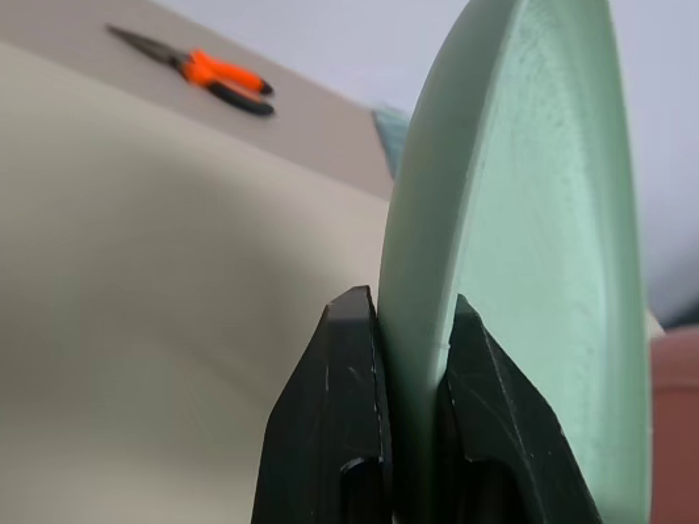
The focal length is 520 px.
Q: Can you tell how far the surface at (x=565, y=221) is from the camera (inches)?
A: 7.8 in
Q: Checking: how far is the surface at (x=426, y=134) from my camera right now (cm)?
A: 7.7 cm
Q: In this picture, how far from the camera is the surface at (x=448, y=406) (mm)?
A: 64 mm
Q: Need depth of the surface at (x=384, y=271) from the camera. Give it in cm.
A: 8.1 cm
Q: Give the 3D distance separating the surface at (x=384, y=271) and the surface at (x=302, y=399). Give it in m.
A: 0.026 m
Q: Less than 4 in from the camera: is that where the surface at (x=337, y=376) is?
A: yes
